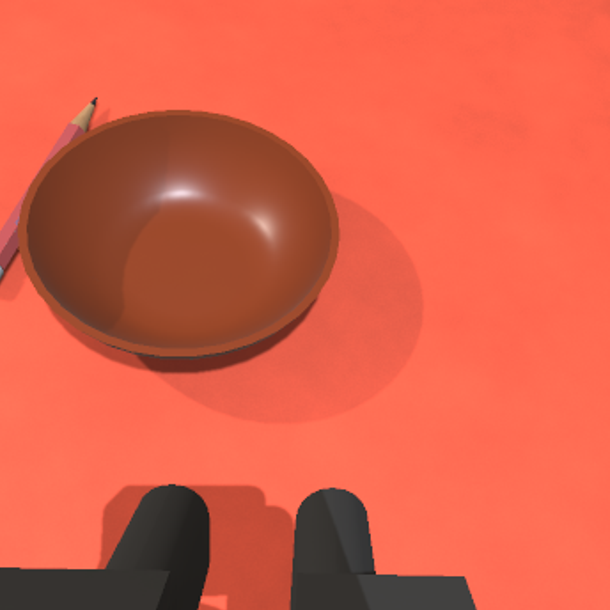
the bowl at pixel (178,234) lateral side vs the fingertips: left
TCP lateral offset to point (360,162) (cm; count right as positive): +3.2
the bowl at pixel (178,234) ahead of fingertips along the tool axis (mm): 186
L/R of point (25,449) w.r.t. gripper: left
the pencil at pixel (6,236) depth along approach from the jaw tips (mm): 170
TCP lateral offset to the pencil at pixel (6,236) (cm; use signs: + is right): -10.7
